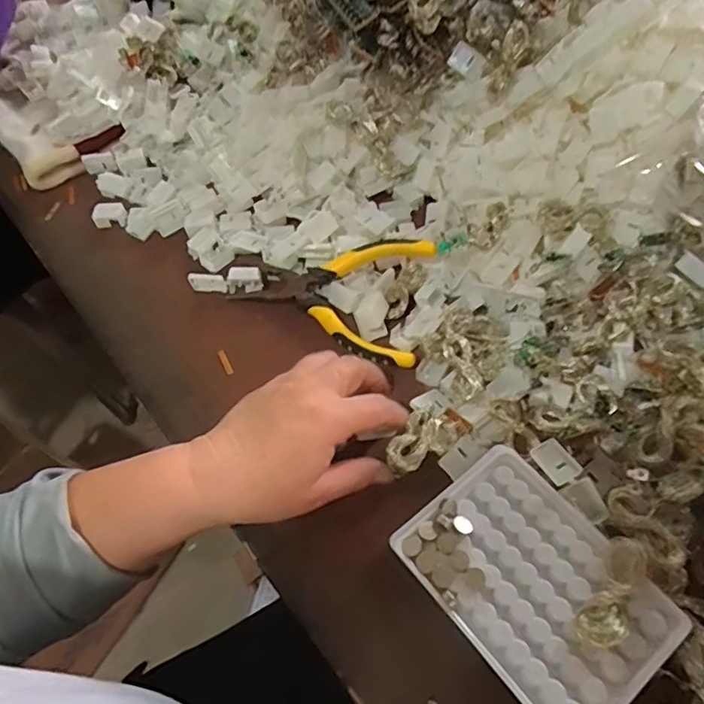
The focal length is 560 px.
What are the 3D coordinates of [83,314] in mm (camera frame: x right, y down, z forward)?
(-213, -30, 448)

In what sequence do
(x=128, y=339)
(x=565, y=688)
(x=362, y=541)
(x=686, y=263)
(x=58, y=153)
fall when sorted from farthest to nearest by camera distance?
(x=58, y=153) → (x=128, y=339) → (x=686, y=263) → (x=362, y=541) → (x=565, y=688)

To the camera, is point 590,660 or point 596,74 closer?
point 590,660

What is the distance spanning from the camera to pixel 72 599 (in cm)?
30.5

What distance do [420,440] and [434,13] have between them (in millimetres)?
331

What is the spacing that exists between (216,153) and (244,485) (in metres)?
0.314

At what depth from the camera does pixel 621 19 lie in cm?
41.4

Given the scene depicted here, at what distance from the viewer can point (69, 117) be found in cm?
53.9

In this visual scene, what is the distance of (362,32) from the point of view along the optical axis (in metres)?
0.456

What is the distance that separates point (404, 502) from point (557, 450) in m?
0.101

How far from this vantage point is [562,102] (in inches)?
17.37

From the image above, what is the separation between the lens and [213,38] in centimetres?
57.8

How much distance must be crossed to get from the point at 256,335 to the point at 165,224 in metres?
0.139

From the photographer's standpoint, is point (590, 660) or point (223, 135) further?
point (223, 135)

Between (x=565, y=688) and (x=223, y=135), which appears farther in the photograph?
(x=223, y=135)

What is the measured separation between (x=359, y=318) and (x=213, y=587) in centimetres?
79.2

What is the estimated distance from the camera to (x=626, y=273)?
1.321ft

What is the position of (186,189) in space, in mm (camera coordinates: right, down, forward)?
(-144, -142, 494)

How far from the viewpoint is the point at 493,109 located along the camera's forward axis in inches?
17.93

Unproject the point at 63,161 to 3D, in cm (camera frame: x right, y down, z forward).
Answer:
(-26.7, -17.6, 52.2)

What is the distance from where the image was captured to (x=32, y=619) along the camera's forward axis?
303mm

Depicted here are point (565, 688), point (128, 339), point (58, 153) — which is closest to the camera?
point (565, 688)

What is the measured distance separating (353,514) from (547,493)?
117 mm
